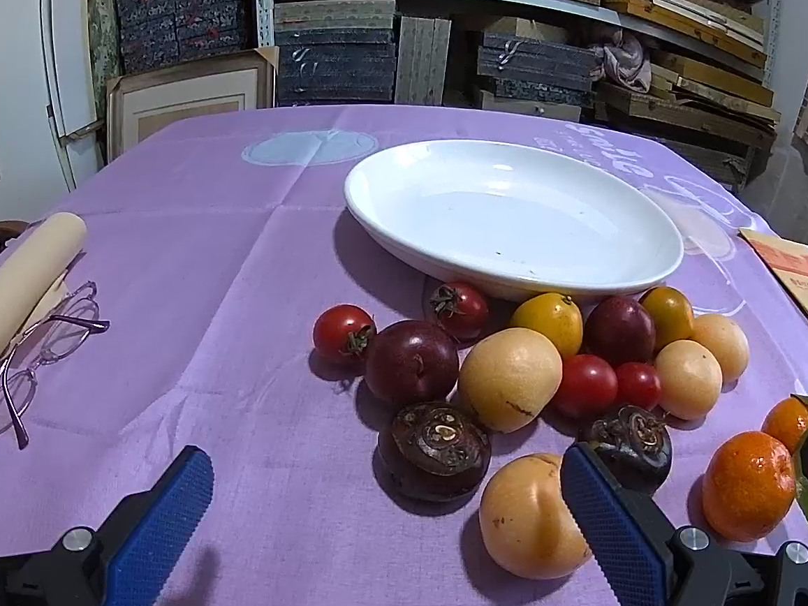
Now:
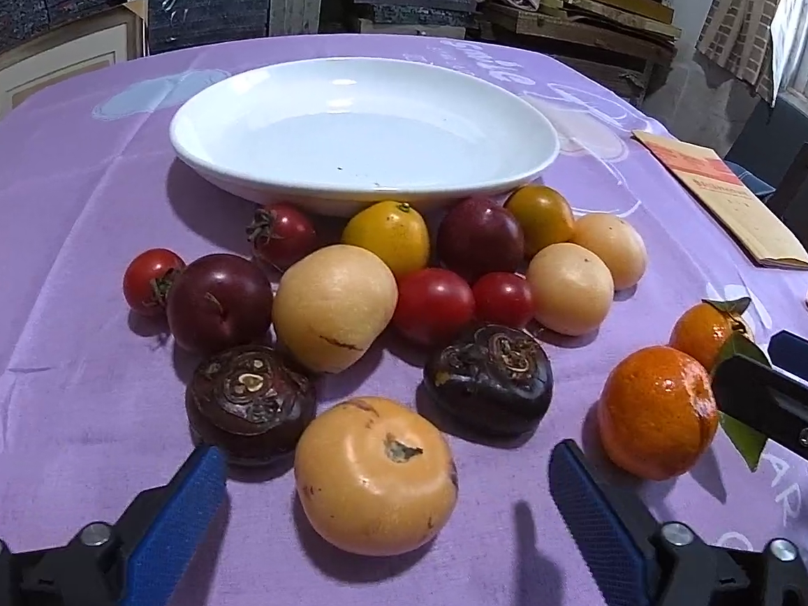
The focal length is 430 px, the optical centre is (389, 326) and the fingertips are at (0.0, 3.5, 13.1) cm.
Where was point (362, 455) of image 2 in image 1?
[546, 496]
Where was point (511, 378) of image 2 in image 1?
[644, 449]
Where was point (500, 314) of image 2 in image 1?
[636, 397]
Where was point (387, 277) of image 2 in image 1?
[558, 359]
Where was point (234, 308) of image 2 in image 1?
[431, 369]
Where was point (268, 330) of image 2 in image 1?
[452, 391]
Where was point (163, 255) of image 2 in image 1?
[355, 311]
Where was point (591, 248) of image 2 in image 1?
[706, 345]
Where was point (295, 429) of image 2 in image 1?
[477, 474]
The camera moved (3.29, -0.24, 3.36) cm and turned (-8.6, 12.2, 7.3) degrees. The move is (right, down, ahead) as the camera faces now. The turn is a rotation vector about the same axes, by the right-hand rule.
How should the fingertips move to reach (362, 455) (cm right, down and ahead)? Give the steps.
Same point in image 1: (546, 496)
Lens distortion: too large to triangulate
Depth ~ 9.9 cm
Right of the camera = (x - centre x) * depth / focal length = (362 - 389) * 9.9 / 430 = -0.6 cm
Down from the camera = (y - centre y) * depth / focal length = (455 - 326) * 9.9 / 430 = 3.0 cm
Offset = (right, down, depth) - fingertips = (-0.6, 3.0, 9.9) - (0.0, 3.5, 13.1) = (-0.6, -0.5, -3.2) cm
Between the fingers? maybe
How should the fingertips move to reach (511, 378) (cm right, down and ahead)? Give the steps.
Same point in image 1: (644, 449)
Lens distortion: too large to triangulate
Depth ~ 13.6 cm
Right of the camera ~ 4.0 cm
Down from the camera ~ 1.7 cm
Offset = (right, down, depth) - fingertips = (4.0, 1.7, 13.6) - (0.0, 3.5, 13.1) = (4.0, -1.8, 0.5) cm
Between the fingers? maybe
